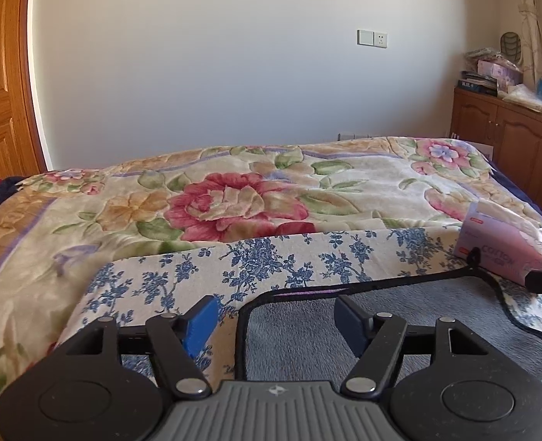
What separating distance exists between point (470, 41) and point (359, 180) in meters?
1.602

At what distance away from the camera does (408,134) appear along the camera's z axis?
1537 mm

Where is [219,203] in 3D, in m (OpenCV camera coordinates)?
(-0.098, -0.032, 0.541)

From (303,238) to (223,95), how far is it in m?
1.222

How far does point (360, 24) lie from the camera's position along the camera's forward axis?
3.963ft

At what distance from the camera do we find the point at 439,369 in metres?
0.058

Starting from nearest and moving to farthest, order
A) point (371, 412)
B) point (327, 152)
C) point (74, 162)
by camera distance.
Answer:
1. point (371, 412)
2. point (327, 152)
3. point (74, 162)

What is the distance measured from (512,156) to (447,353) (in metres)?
1.534

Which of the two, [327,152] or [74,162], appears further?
[74,162]

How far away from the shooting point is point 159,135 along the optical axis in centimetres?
143.7

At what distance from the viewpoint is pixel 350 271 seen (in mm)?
336

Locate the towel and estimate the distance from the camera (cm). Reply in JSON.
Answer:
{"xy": [306, 338], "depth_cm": 24.0}

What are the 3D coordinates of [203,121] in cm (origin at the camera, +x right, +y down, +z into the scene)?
(-35.6, -52.4, 142.7)

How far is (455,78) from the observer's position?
1352mm

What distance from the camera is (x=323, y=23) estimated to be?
1.205 m

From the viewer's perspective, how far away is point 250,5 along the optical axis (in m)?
1.135

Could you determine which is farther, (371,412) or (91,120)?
(91,120)

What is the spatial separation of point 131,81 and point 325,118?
1069mm
